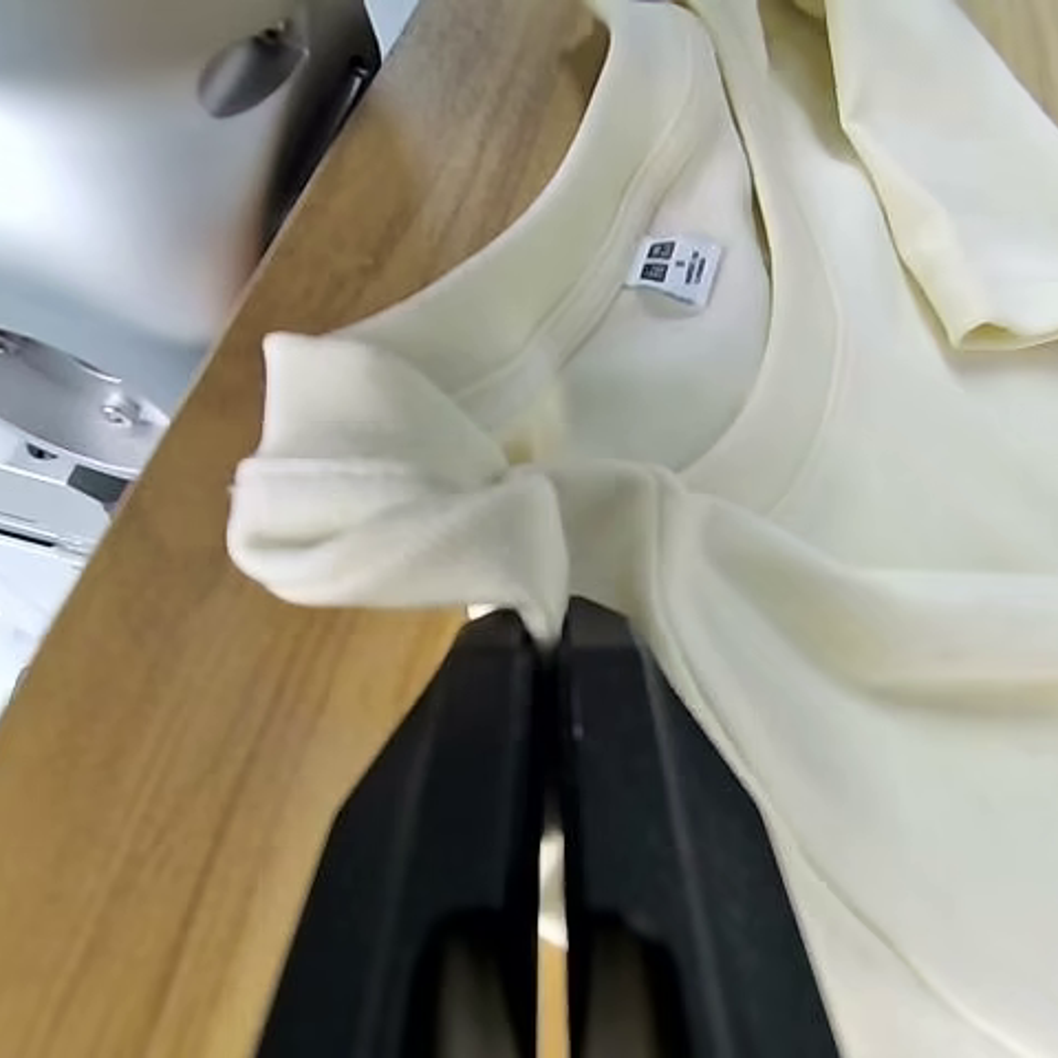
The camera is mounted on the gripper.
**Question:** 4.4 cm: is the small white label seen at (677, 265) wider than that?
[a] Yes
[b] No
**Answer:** b

